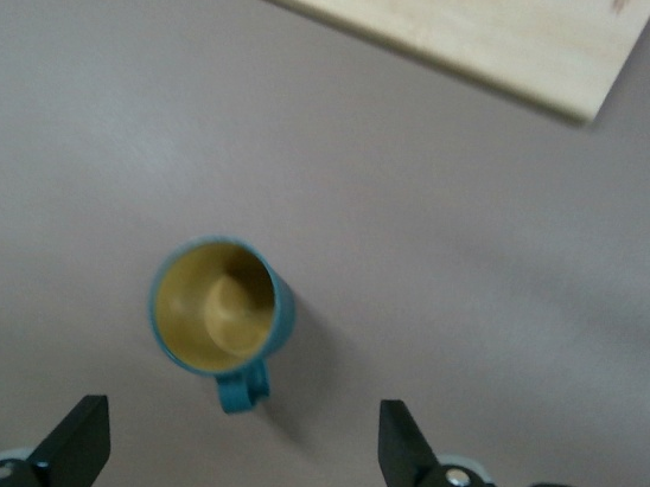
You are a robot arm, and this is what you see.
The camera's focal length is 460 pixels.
The alignment correction needed for the rectangular wooden cutting board @ <546, 31> in the gripper's own frame is 0.223 metres right and 0.216 metres up.
The side of the gripper that the cup @ <221, 307> is on is the left.
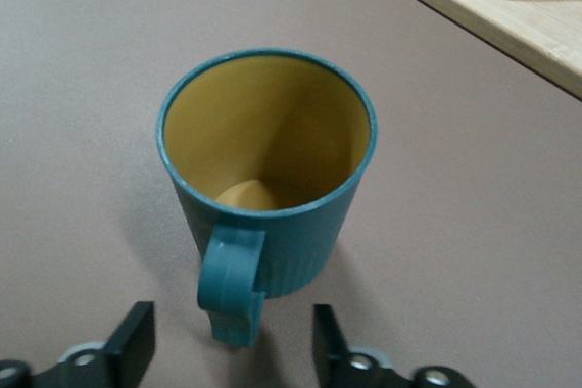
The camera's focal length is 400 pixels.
The alignment correction needed for the cup @ <268, 130> in the gripper's own frame is 0.015 metres right and 0.087 metres up.
